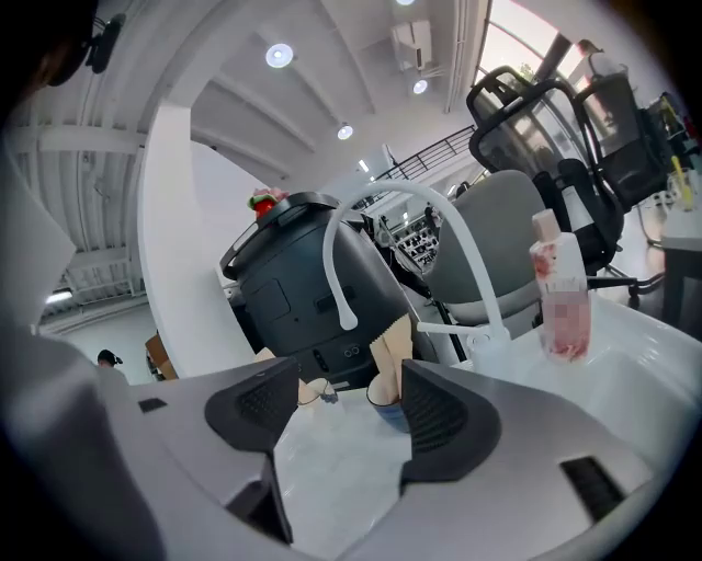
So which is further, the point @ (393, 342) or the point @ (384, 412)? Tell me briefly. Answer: It's the point @ (384, 412).
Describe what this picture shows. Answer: A fisheye view from a gripper shows its two dark-padded jaws over a white sink-like basin with a curved white faucet and a bottle, in a bright room with office chairs and a large dark bin-like object.
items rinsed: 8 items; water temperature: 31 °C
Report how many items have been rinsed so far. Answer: So far, 8 items have been rinsed.
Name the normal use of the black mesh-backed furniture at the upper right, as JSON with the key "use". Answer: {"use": "sitting"}
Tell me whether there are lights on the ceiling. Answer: Yes, there are several lights on the ceiling.
